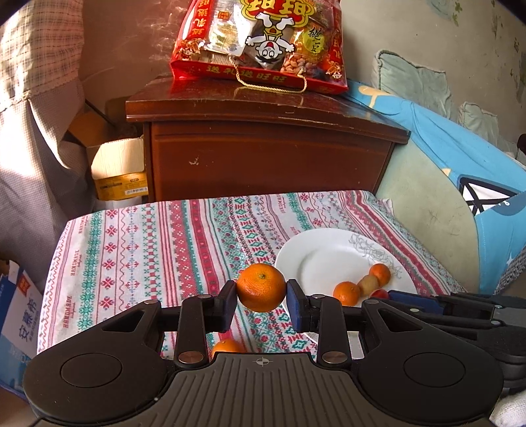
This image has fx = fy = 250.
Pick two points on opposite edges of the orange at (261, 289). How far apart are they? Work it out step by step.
Actual size ≈ 3.0 cm
Opposite edges: (261, 263), (261, 312)
Size in the image = 312 − 263 = 49 px
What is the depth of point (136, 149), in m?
0.414
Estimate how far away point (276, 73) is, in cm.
45.6
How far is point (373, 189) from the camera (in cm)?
49.7
